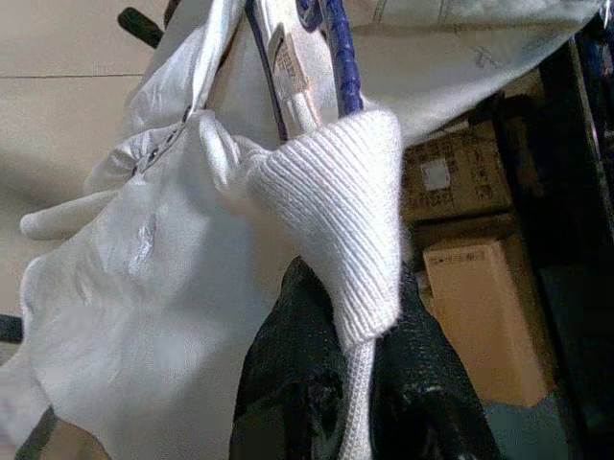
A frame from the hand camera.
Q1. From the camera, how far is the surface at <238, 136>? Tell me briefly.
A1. 14.2 centimeters from the camera.

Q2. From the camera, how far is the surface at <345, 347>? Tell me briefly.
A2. 6.0 centimeters from the camera.

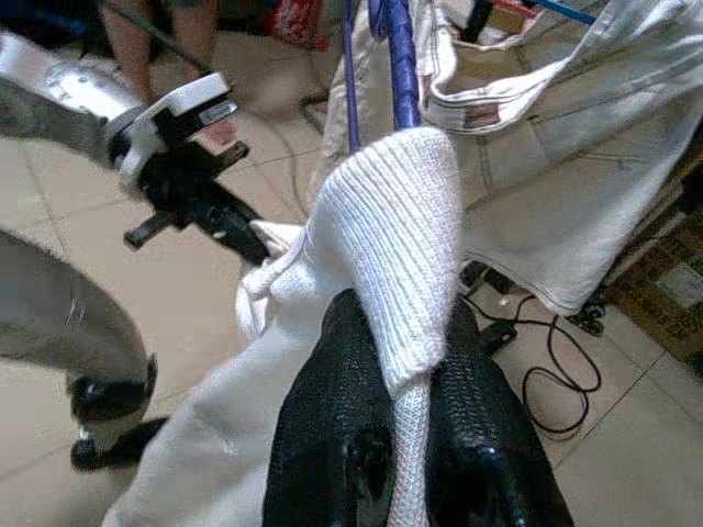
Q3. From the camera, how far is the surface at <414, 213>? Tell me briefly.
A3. 6.6 centimeters from the camera.

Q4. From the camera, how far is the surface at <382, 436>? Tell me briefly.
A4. 5.8 centimeters from the camera.

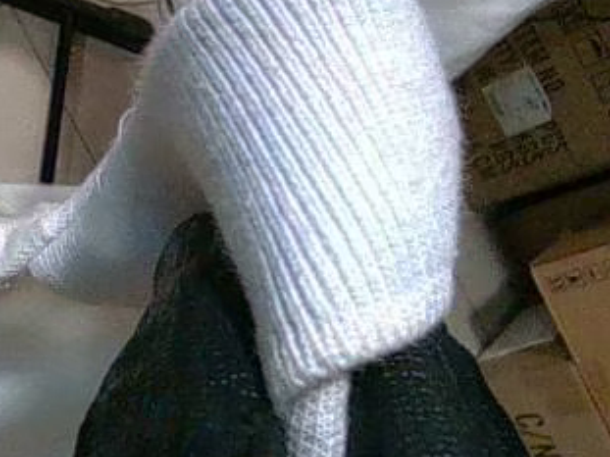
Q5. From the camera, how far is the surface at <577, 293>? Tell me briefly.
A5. 111.7 centimeters from the camera.

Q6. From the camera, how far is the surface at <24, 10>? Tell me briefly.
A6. 99.1 centimeters from the camera.

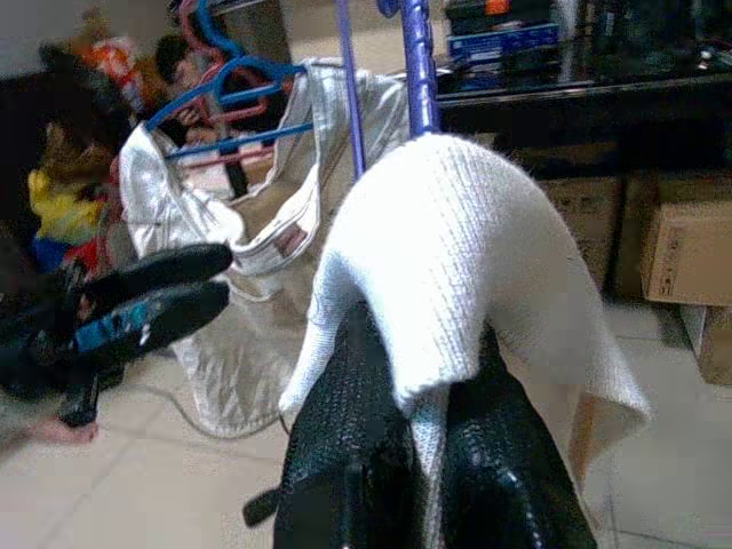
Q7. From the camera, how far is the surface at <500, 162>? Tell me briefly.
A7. 7.6 centimeters from the camera.

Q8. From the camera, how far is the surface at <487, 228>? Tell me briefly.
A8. 6.7 centimeters from the camera.

